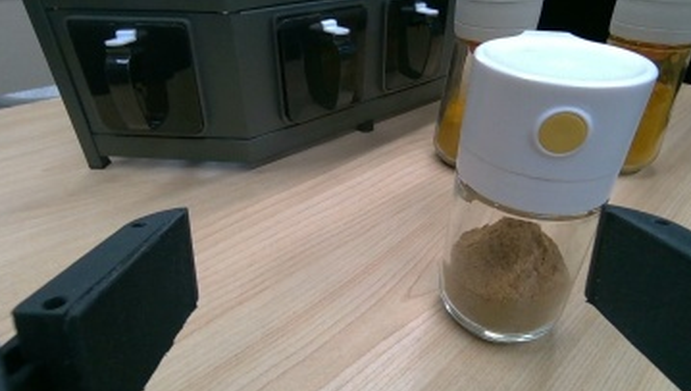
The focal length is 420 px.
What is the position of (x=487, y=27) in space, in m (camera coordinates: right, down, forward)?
(0.092, -0.108, 0.268)

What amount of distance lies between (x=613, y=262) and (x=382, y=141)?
0.299m

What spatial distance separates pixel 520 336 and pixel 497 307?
0.021 metres

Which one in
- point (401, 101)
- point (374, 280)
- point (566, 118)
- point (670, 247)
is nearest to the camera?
point (670, 247)

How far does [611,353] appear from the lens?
0.195 m

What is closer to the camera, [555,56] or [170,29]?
[555,56]

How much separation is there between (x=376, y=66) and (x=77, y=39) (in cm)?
22.6

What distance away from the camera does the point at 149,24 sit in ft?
0.893

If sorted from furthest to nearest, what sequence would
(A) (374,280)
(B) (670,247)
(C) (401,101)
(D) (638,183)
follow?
(C) (401,101)
(D) (638,183)
(A) (374,280)
(B) (670,247)

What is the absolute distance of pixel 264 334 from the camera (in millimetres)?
206

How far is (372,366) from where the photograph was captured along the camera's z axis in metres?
0.191

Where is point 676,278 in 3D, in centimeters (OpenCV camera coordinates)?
(6.0, 1.5, 7.5)

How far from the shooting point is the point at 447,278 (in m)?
0.204

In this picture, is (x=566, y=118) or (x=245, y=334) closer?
(x=566, y=118)

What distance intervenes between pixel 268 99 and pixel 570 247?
0.229 m

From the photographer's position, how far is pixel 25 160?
355mm

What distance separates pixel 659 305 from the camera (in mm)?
79

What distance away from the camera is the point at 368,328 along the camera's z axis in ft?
0.685

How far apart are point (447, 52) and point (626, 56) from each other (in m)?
0.292

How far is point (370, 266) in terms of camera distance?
24.6 cm

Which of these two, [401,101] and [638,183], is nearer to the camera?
[638,183]

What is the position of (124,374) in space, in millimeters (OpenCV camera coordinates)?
(-37, 30, 69)

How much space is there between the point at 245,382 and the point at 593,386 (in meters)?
0.153
